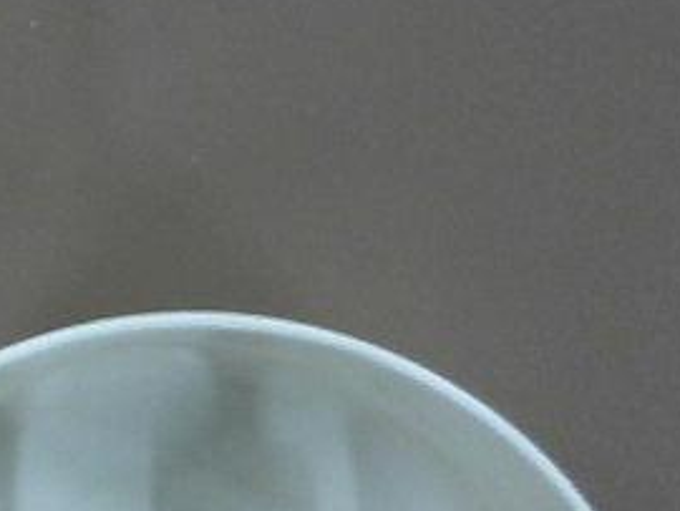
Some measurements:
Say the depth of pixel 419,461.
0.176 metres
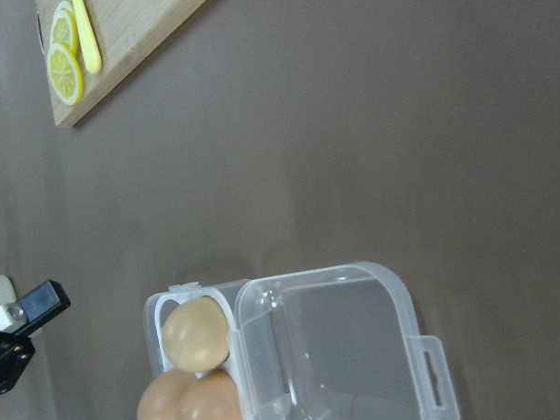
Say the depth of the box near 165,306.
0.311 metres
